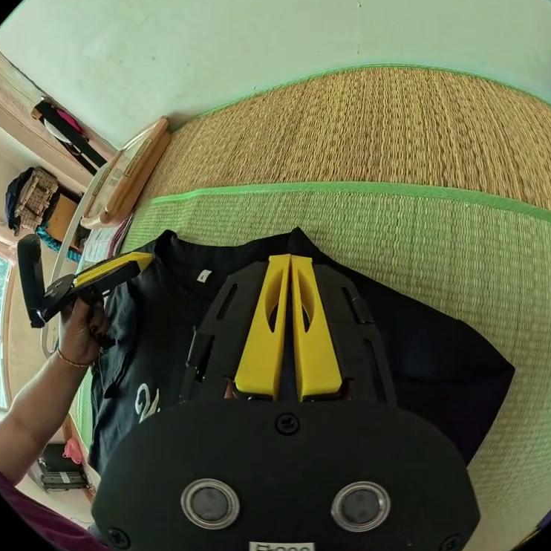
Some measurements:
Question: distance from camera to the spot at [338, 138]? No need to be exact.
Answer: 25 centimeters from the camera.

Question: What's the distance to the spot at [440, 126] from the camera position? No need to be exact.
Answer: Roughly 18 centimeters.

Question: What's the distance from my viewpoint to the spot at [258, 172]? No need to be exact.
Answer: Depth: 30 centimeters.

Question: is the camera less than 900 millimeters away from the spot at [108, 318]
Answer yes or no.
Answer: yes

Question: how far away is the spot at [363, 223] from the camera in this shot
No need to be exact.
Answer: The depth is 21 centimeters.

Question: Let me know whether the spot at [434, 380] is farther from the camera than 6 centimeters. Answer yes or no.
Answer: yes

